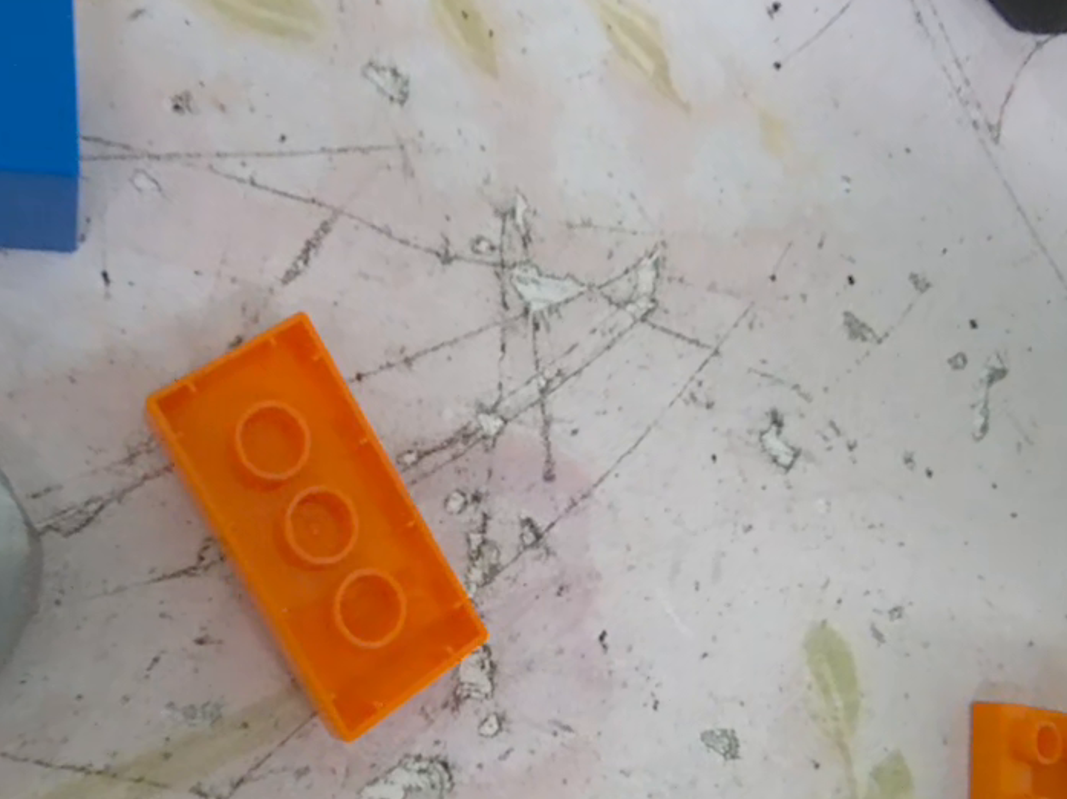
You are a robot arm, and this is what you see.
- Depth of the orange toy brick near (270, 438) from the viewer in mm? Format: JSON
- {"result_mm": 178}
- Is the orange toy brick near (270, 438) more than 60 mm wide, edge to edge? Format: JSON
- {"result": false}
